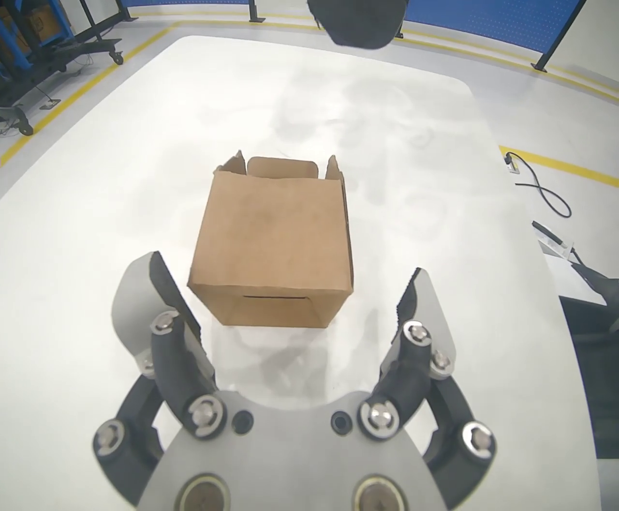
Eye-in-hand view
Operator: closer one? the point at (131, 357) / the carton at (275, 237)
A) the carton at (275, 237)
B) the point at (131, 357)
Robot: A) the carton at (275, 237)
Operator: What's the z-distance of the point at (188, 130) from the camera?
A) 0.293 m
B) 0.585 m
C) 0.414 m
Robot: A) 0.293 m
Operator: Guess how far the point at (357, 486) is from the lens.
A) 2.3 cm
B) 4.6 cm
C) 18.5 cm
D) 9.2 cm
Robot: B) 4.6 cm
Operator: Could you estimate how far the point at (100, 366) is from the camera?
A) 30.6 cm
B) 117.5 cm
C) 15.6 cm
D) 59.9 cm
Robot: C) 15.6 cm
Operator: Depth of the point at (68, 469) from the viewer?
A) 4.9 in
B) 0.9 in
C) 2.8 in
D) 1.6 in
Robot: A) 4.9 in
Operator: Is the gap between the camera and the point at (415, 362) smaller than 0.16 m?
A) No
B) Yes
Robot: B) Yes
